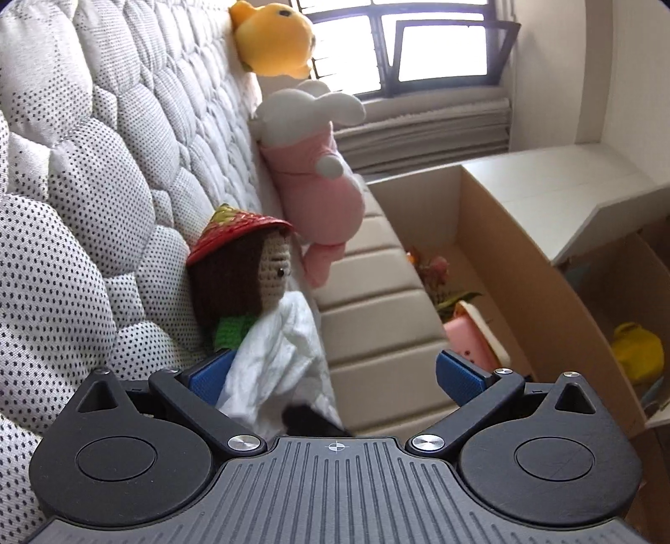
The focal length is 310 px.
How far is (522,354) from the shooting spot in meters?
1.30

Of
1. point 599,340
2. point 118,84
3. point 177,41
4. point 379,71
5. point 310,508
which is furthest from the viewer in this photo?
point 379,71

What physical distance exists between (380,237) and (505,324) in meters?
0.89

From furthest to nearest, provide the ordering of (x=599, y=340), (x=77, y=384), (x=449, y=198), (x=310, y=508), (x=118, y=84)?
(x=449, y=198) > (x=599, y=340) > (x=118, y=84) > (x=77, y=384) > (x=310, y=508)

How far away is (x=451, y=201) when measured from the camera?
1585 millimetres

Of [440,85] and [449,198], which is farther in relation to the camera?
[440,85]

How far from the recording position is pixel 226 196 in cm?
30.0

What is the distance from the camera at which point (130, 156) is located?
0.13 metres

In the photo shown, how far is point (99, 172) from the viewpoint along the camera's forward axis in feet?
0.33

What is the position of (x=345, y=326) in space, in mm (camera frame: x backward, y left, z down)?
(-843, -27, 137)

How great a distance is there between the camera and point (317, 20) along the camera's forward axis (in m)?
1.46

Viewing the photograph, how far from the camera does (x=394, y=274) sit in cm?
95.1

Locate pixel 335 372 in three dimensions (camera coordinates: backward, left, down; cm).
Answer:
(-75.8, 0.1, 24.0)

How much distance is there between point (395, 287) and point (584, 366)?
0.81 metres

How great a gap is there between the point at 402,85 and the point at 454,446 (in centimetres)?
232.0

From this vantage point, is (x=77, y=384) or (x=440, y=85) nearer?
(x=77, y=384)

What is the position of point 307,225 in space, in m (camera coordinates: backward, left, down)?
(-0.725, 0.066, -0.119)

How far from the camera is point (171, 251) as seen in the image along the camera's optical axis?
0.521ft

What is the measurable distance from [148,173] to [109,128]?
0.140 feet

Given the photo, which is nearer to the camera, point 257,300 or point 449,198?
point 257,300

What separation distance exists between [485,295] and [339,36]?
182.3 centimetres

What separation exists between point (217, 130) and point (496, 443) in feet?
1.23

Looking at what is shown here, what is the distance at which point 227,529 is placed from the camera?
0.03m
